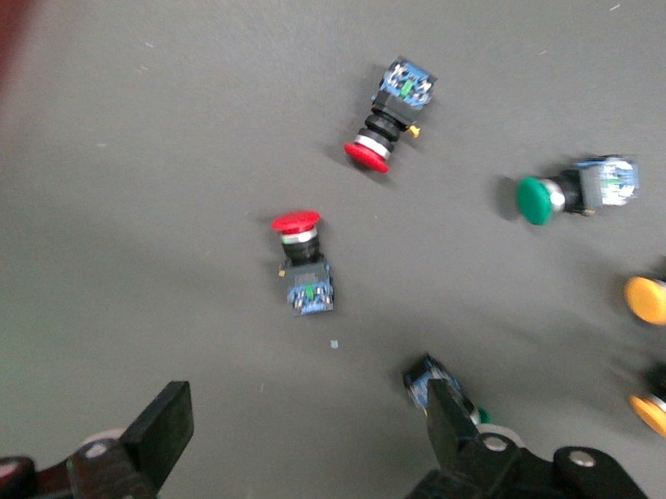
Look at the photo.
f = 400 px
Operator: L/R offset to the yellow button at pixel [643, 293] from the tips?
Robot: 10.1 in to the right
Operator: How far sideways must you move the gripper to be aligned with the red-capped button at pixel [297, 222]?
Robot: 0.8 in to the left
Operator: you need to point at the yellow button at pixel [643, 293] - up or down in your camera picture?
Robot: up
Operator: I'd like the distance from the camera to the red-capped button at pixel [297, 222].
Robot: 11.8 in
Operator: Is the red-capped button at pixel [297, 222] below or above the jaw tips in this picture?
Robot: above
